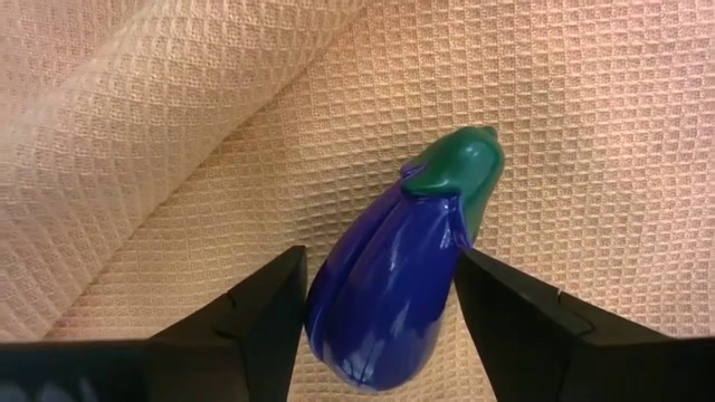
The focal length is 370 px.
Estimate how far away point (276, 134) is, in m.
0.105
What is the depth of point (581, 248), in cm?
11.3
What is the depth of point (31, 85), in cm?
9.8
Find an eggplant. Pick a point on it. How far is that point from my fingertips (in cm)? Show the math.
Where the fingertips would meet: at (391, 261), depth ≈ 10.9 cm
Eggplant: at (397, 278), depth ≈ 8.4 cm
Forward = object depth − fingertip depth = 8.4 − 10.9 = -2.5 cm
Right of the fingertips ≈ -0.1 cm
Down from the fingertips ≈ 0.0 cm
Straight-line distance = √(forward² + right² + down²) = √((-2.5)² + (-0.1)² + 0.0²) = 2.5 cm
